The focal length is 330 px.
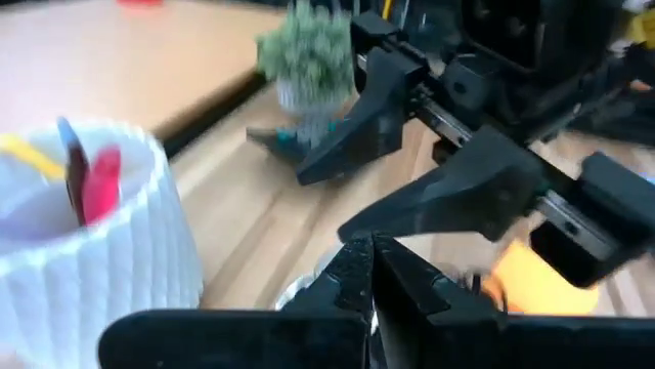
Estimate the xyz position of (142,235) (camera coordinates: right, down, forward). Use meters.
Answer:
(-0.097, 0.024, 0.170)

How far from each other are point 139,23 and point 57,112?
48.8 cm

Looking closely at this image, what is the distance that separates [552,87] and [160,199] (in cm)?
20.0

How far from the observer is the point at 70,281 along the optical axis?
14.8cm

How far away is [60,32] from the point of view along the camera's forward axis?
0.74 m

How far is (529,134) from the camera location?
160 mm

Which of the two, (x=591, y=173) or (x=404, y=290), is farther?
(x=591, y=173)

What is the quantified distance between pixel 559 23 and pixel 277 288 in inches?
9.57

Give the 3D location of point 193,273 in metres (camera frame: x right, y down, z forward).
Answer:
(-0.097, 0.060, 0.234)

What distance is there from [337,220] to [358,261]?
0.839 feet

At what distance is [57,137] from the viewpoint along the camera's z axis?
0.20 metres

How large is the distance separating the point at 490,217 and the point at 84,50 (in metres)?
0.81

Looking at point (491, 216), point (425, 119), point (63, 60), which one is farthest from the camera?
point (63, 60)

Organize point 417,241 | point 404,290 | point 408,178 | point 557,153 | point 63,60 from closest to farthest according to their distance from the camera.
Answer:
point 404,290
point 417,241
point 408,178
point 557,153
point 63,60

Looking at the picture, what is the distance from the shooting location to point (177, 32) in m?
0.79

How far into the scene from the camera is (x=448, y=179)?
13.9 centimetres

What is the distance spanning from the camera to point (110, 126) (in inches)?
8.45

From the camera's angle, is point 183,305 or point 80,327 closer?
point 80,327

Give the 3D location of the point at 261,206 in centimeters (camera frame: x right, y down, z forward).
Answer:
(-7.1, 1.9, 34.4)

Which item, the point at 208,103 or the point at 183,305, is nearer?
the point at 183,305

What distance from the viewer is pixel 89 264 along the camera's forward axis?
151 mm

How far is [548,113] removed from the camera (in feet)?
0.52

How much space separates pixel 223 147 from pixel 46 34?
2.087ft
